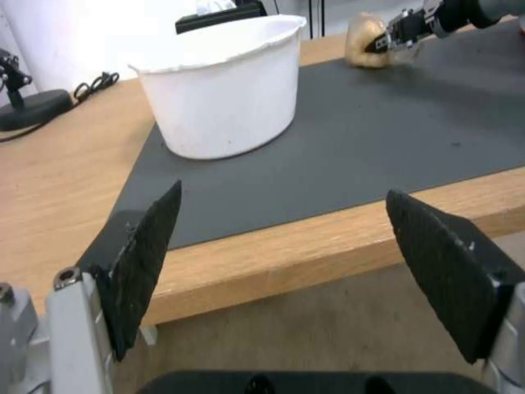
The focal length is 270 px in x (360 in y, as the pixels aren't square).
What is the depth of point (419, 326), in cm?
101.6
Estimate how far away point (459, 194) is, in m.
0.224
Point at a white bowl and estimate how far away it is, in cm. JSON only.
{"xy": [219, 82], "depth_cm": 26.3}
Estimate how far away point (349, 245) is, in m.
0.202
